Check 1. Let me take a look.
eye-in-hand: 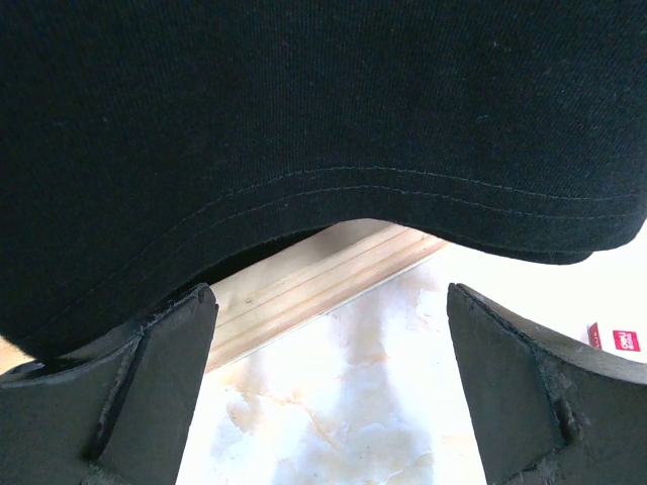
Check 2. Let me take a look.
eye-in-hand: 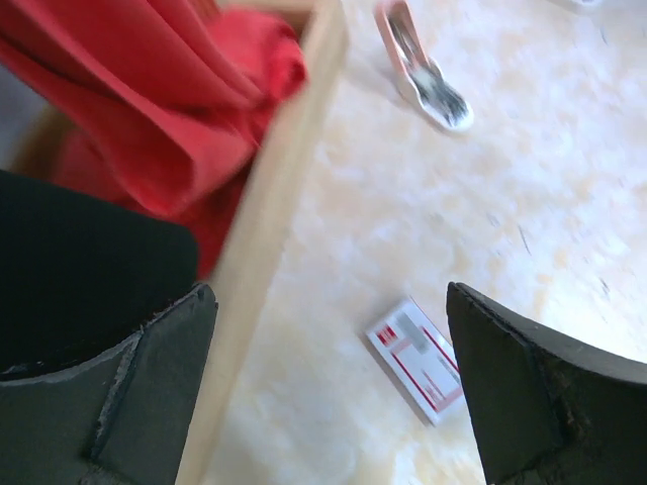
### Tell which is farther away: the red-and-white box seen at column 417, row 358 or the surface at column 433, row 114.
The surface at column 433, row 114

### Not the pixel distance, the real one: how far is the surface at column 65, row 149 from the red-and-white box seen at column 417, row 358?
30.6 centimeters

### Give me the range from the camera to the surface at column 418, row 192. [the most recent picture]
29.7 centimeters

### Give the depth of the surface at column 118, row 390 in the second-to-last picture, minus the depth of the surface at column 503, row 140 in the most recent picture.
-21.5 centimeters

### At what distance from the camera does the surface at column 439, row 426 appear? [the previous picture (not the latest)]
18.8 centimeters

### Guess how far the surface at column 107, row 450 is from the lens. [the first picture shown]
7.9 centimeters

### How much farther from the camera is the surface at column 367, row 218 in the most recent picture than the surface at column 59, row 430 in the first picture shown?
23.2 centimeters

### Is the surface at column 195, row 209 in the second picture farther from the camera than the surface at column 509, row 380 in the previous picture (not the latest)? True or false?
True

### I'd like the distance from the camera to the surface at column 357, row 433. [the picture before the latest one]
19.1 centimeters

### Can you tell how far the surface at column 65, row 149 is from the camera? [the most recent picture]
30.7 centimeters

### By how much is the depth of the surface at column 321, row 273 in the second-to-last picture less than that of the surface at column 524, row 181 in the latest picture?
8.5 centimeters

